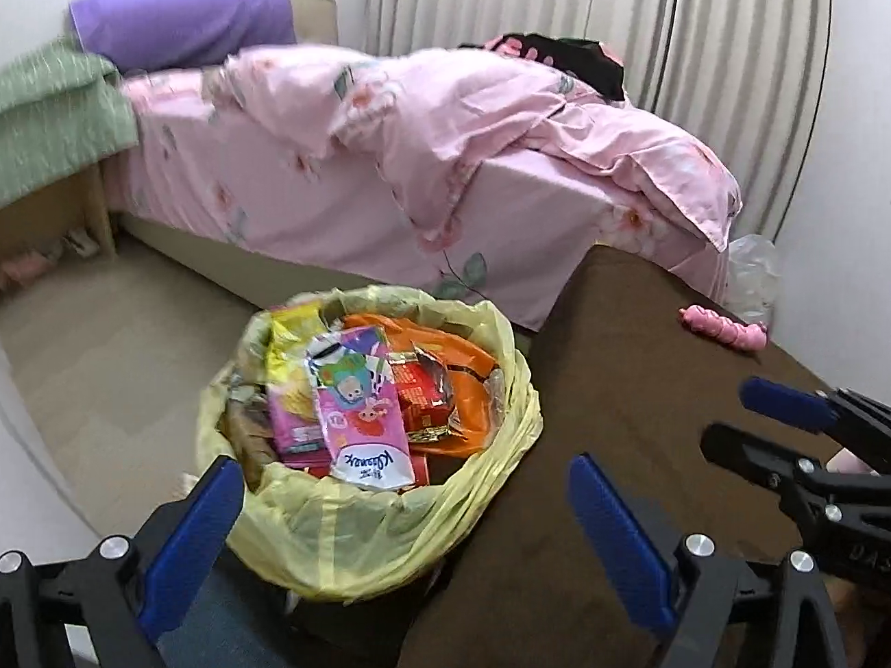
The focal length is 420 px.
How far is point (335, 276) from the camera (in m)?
0.872
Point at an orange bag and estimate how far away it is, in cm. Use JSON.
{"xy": [463, 363], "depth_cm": 32.8}
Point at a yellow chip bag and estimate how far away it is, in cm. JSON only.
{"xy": [288, 377], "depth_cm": 30.2}
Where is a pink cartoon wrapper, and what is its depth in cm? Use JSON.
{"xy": [357, 414], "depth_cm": 27.3}
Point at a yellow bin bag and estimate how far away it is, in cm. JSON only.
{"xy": [381, 527], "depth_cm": 22.1}
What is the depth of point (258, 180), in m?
0.852
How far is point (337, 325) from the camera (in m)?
0.350
